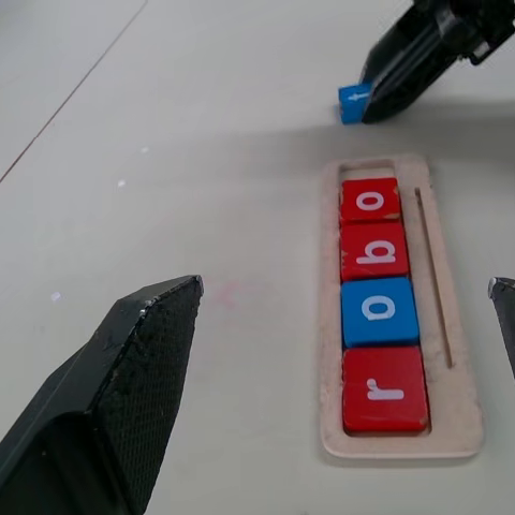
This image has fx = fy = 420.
(1) distance from the blue block near (378, 306) to the small red letter block near (368, 199) (centimeters)? Leave out the unit.
Solution: 6.4
(2) how wide the pale wood tray is (centimeters)? Leave out the unit.
Solution: 5.9
(3) What width must the gripper clear to close on the blue block near (378, 306) (centimeters)? Leave out the unit.
Solution: 3.0
(4) Hey, how wide's the small red letter block near (368, 199) (centimeters)? Leave out the unit.
Solution: 2.9
